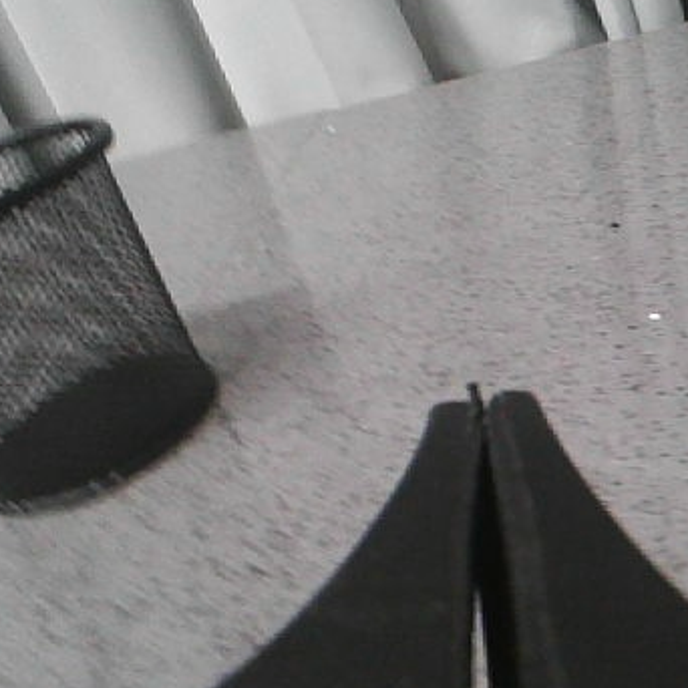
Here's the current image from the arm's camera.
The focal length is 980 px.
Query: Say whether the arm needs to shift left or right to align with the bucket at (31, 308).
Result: left
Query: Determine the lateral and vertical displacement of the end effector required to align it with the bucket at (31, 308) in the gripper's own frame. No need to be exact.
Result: 13 cm to the left; 6 cm down
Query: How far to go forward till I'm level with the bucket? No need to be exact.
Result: 16 cm
